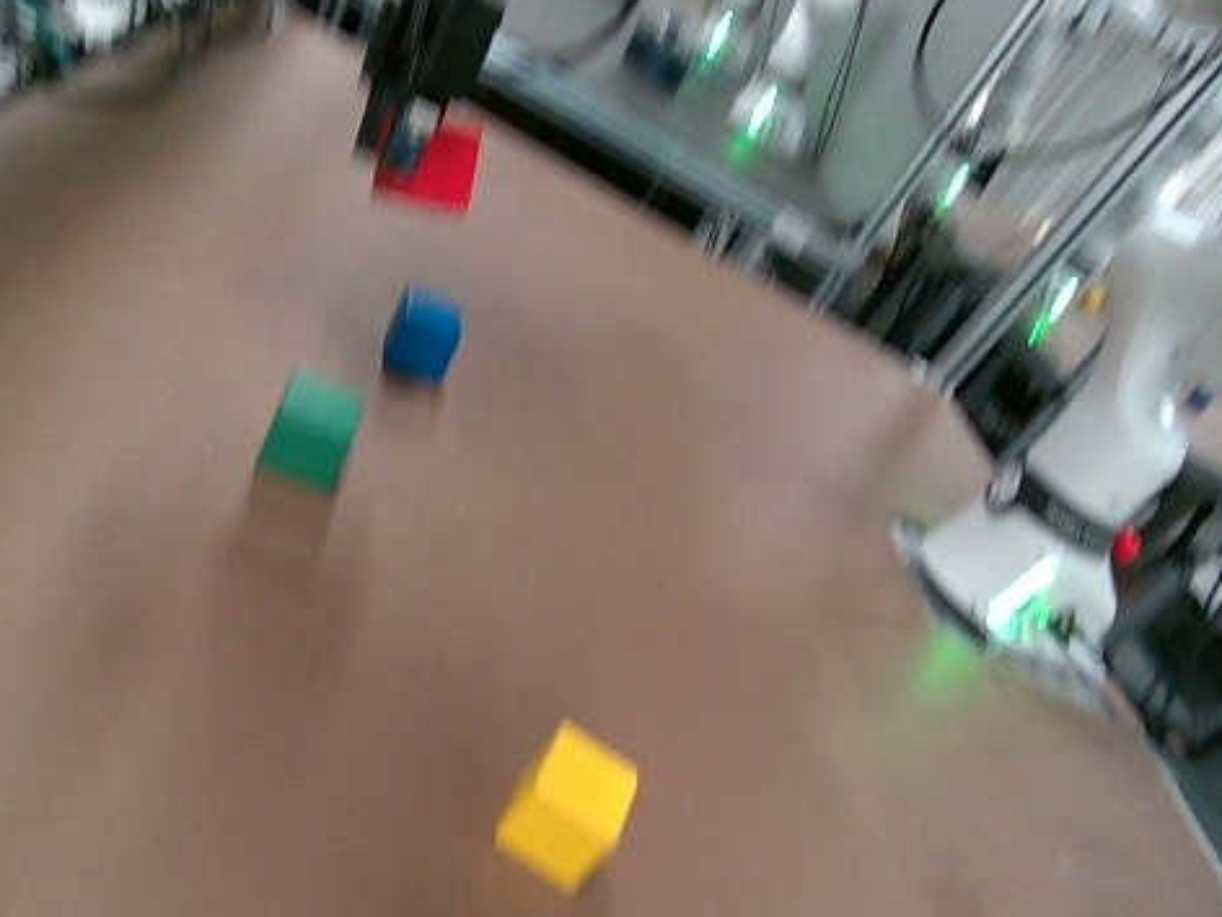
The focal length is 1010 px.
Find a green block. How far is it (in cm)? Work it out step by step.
Pixel: (309, 444)
Endpoints: (295, 479), (330, 381)
Apparent span = √((330 − 295)² + (479 − 381)²) = 104 px
True span ≈ 6.7 cm
Distance from the camera = focal length × true span / apparent span = 1010 × 6.7 / 104 = 65.1 cm
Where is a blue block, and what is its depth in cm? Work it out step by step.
Pixel: (423, 335)
Endpoints: (407, 377), (440, 295)
Apparent span = √((440 − 407)² + (377 − 295)²) = 88 px
True span ≈ 6.9 cm
Distance from the camera = focal length × true span / apparent span = 1010 × 6.9 / 88 = 79.2 cm
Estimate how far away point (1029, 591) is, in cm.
94.8
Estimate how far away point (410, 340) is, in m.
0.791
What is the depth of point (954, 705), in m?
0.847
